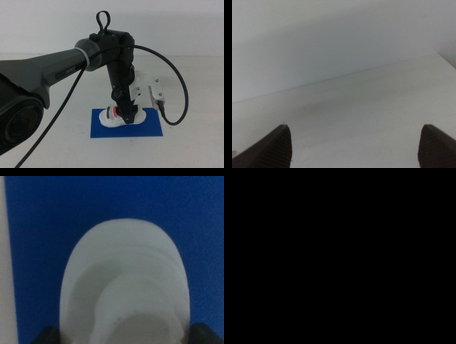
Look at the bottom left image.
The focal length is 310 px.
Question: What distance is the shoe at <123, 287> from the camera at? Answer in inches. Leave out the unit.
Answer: 4.9

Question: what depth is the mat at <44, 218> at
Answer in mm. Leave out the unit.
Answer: 140

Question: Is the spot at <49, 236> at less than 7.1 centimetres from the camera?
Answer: No.

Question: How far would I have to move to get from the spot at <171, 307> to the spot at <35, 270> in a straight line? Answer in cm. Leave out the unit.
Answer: 6.3

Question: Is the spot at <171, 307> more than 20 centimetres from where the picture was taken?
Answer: No.

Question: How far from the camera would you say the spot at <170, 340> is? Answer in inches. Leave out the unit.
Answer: 4.7

